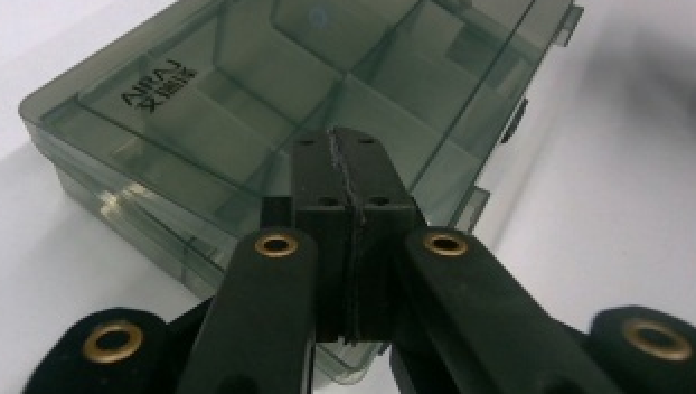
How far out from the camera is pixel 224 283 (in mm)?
68

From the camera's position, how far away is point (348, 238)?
0.290 feet

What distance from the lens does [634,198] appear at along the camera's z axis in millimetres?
290

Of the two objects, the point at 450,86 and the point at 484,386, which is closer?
the point at 484,386

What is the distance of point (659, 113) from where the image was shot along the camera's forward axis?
34.6 centimetres

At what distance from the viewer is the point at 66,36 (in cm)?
21.7

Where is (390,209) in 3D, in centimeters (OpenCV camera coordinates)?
(0.7, 0.2, 8.7)

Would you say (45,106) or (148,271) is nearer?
(45,106)

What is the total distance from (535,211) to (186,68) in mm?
184

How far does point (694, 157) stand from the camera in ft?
1.09

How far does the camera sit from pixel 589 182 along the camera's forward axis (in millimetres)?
285

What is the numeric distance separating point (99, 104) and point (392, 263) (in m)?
0.13

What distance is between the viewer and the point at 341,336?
0.303 feet

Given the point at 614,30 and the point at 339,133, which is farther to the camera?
the point at 614,30

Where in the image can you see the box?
(294, 79)

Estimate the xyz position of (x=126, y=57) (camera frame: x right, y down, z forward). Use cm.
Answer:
(-8.3, -5.2, 17.3)

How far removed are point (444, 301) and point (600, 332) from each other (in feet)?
0.06

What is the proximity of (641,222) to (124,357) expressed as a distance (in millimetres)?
292
